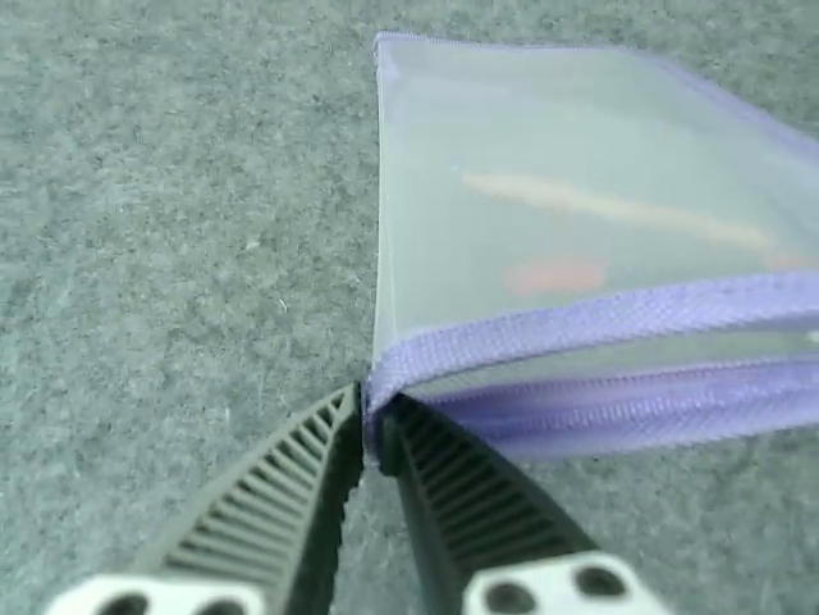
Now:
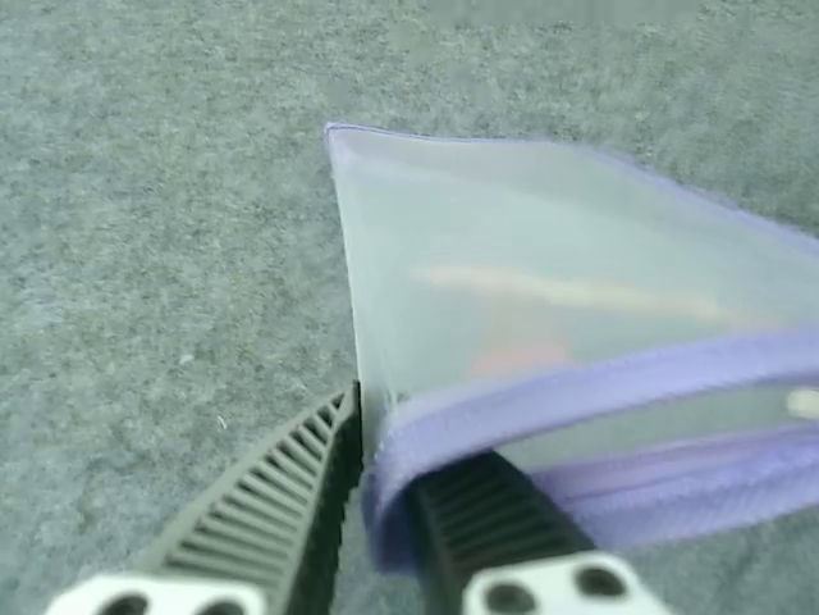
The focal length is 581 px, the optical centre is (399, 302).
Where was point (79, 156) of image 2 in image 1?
[146, 37]
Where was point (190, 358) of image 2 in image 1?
[255, 244]
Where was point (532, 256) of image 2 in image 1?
[585, 168]
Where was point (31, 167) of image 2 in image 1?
[99, 46]
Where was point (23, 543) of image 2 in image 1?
[113, 396]
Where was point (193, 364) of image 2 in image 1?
[258, 250]
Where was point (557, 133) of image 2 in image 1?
[622, 39]
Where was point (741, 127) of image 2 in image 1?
[814, 45]
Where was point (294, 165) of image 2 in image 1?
[355, 59]
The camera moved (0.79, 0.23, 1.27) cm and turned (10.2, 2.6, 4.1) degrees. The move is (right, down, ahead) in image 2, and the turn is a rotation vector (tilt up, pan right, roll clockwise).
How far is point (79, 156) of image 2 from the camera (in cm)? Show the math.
In image 1: (146, 37)
Lens distortion: small
With the camera's turn undone = (146, 37) rotated by (-10.2, -2.6, -4.1) degrees = (116, 168)
Parallax in x = 116 - 79 = 37 px
Pixels from centre = 116 - 399 = -283 px
Depth = (focal length · move right - pixels from centre · move ahead) / parallax = (581 · 0.79 - (-283) · 1.27) / 37 = (458.99 - (-359.41)) / 37 = 818.4 / 37 = 22.1 cm
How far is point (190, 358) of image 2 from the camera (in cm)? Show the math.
In image 1: (255, 244)
Lens distortion: small
With the camera's turn undone = (255, 244) rotated by (-10.2, -2.6, -4.1) degrees = (227, 359)
Parallax in x = 227 - 190 = 37 px
Pixels from centre = 227 - 399 = -172 px
Depth = (focal length · move right - pixels from centre · move ahead) / parallax = (581 · 0.79 - (-172) · 1.27) / 37 = (458.99 - (-218.44)) / 37 = 677.43 / 37 = 18.3 cm
